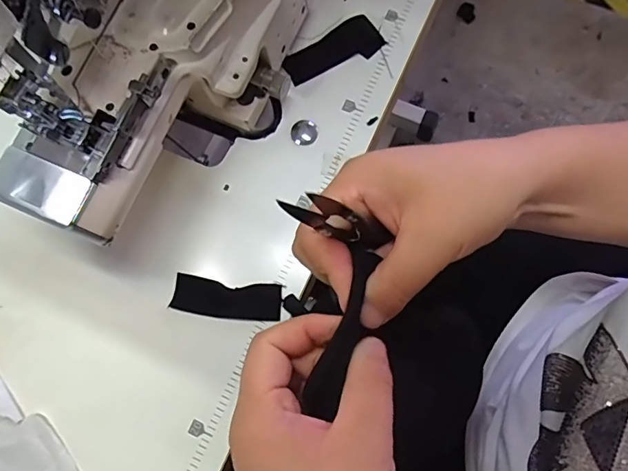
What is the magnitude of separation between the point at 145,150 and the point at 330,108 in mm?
177

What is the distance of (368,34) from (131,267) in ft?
0.97

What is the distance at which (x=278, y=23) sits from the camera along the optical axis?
1.269ft

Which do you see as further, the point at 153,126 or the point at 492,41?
the point at 492,41

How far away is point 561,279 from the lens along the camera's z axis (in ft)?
1.46

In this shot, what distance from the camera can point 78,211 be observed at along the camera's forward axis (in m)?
0.31

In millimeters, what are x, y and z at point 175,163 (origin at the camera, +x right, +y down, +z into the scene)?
(-123, -64, 432)

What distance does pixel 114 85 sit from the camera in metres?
0.32

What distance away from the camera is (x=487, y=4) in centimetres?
140.2

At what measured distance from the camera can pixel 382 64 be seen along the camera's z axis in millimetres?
442

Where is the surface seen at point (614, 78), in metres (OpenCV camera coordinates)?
(0.828, -0.433, 1.310)

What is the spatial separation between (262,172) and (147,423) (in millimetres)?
224

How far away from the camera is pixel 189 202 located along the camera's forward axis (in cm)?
42.2

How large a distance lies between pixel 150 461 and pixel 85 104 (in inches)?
10.49

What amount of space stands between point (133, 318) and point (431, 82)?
44.74 inches

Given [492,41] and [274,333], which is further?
[492,41]

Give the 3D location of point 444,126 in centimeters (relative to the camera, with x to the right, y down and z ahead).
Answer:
(34.2, -28.5, 126.0)

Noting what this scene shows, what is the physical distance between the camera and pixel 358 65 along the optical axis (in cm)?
44.5

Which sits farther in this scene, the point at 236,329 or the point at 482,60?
the point at 482,60

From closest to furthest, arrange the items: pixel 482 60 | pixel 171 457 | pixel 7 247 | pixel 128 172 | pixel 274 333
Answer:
pixel 274 333 → pixel 128 172 → pixel 171 457 → pixel 7 247 → pixel 482 60

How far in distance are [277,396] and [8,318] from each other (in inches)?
12.44

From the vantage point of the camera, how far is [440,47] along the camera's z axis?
134.6 centimetres

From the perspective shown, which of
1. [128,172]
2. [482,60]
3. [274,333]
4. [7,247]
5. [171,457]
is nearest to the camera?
[274,333]
